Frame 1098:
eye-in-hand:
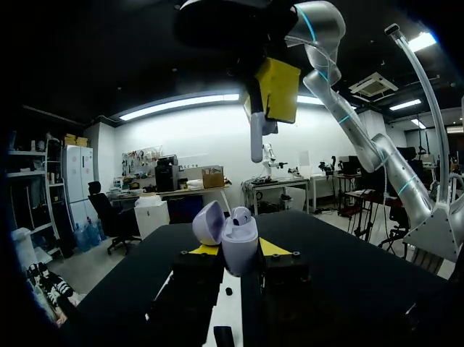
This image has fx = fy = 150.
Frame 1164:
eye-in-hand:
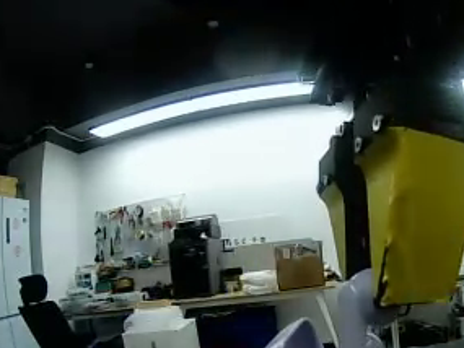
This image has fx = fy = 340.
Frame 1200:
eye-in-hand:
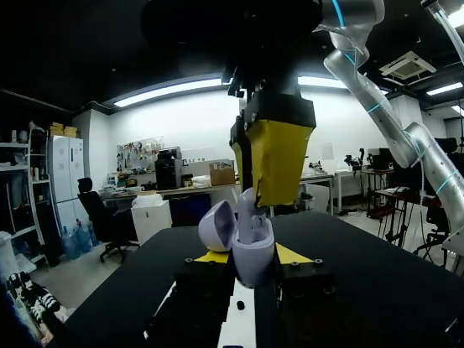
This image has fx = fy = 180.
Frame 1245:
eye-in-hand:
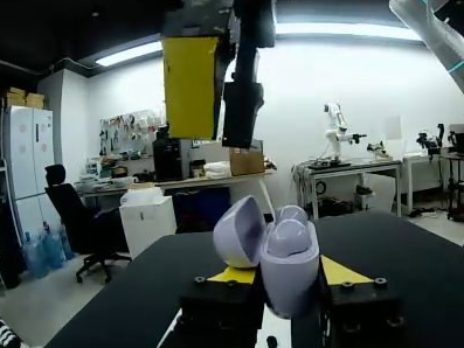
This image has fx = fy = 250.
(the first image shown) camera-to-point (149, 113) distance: 9 feet
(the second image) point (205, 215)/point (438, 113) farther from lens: Point (205, 215)
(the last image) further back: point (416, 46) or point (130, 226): Point (416, 46)
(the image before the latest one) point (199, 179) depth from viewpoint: 9 feet
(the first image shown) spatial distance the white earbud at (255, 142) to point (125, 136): 14 feet
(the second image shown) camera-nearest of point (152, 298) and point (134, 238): Point (152, 298)
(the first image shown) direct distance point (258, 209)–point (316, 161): 6 feet
